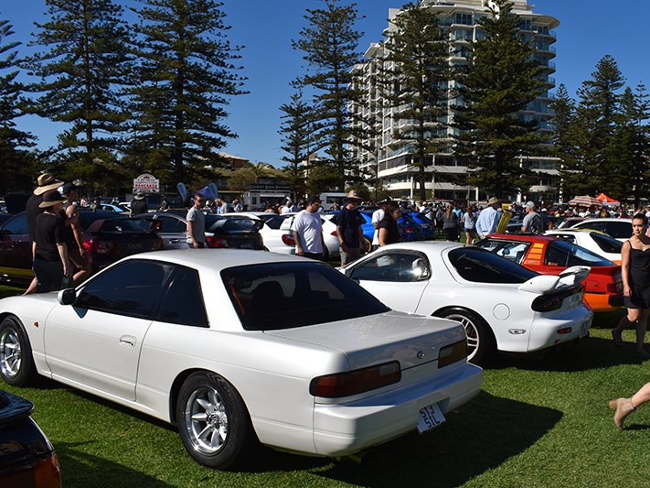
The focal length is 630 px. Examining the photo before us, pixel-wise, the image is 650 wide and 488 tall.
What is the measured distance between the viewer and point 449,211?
71.7 ft

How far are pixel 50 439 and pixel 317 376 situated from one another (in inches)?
91.5

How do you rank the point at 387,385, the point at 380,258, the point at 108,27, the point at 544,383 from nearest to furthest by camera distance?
the point at 387,385 → the point at 544,383 → the point at 380,258 → the point at 108,27

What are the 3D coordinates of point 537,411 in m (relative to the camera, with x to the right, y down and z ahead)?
(1.87, 1.48, 5.49)

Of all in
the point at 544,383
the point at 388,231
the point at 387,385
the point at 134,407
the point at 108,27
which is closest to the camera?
the point at 387,385

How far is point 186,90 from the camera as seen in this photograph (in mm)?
46431

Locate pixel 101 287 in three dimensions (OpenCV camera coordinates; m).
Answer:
(-1.87, 0.36, 5.26)

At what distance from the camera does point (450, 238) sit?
904 inches

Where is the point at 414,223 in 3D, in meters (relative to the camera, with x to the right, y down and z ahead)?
(3.49, -0.78, 24.31)

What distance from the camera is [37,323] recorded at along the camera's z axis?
18.0 ft

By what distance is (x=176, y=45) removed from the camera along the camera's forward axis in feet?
149

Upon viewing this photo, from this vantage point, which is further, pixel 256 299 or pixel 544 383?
pixel 544 383

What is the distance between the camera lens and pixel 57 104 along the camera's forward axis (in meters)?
47.1

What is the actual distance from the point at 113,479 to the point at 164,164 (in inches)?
1715

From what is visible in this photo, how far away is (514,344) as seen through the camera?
6474 millimetres

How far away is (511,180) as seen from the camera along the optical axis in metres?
49.8

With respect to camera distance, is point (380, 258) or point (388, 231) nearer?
point (380, 258)

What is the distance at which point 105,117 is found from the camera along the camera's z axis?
46.0 m

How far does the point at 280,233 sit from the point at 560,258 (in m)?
9.50

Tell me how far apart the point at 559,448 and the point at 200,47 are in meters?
45.7

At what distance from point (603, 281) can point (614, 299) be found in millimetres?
287

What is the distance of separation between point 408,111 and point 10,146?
106 ft

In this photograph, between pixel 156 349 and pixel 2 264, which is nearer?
pixel 156 349
